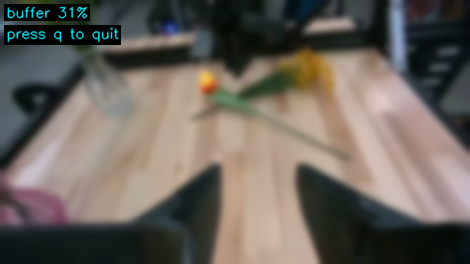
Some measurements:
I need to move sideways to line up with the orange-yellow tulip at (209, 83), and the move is 67 mm to the left.
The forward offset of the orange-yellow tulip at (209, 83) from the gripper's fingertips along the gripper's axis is 383 mm.
